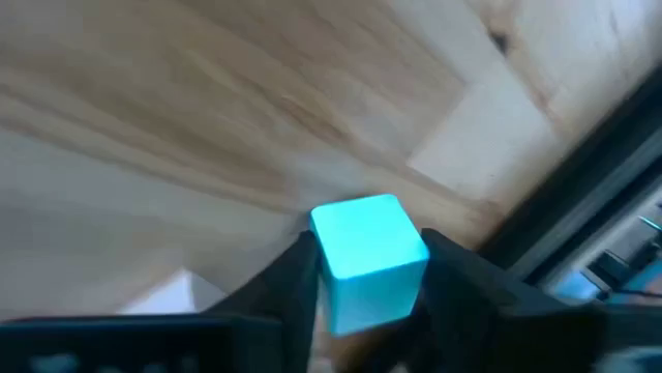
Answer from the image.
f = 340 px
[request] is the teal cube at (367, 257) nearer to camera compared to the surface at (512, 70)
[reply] yes
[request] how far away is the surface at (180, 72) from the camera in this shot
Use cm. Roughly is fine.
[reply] 7 cm
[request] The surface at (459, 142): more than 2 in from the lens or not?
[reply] yes
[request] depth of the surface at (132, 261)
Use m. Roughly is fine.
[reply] 0.10 m
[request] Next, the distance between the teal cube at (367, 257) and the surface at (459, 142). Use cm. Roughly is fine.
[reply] 6 cm
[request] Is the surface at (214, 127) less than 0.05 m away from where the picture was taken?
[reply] no
